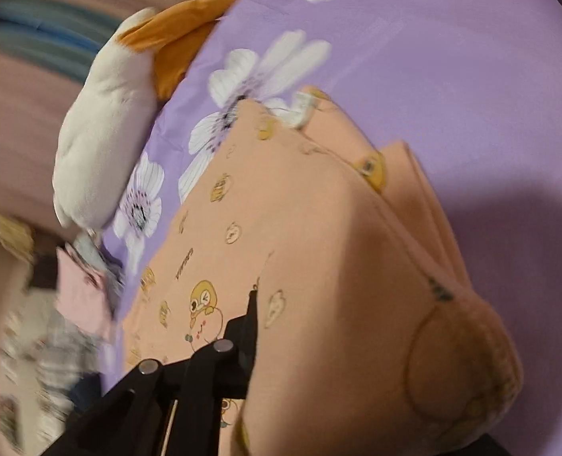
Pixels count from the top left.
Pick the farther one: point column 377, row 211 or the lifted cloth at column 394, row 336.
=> It would be point column 377, row 211.
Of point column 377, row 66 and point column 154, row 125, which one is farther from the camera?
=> Point column 154, row 125 is deeper.
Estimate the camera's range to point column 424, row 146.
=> Depth: 78 mm.
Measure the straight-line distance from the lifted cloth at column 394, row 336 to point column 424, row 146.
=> About 69 mm, straight-line.
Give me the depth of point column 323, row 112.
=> Point column 323, row 112 sits about 116 mm away.
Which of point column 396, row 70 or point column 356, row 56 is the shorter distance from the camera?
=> Point column 396, row 70 sits closer.
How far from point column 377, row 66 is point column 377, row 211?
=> 93 mm
